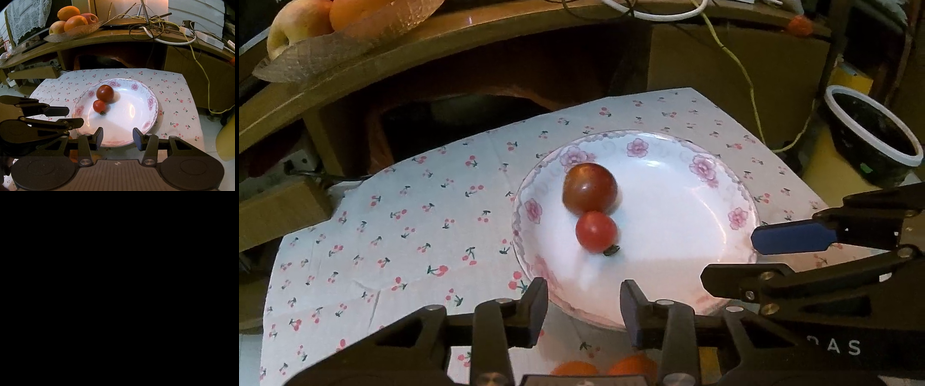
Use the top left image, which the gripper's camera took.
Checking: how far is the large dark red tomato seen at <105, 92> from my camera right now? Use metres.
0.236

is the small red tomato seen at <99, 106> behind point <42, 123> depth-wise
Yep.

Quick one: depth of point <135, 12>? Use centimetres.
48.1

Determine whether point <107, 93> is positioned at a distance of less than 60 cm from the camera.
Yep.

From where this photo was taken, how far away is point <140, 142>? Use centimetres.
9.4

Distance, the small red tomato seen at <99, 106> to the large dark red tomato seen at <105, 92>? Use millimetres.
31

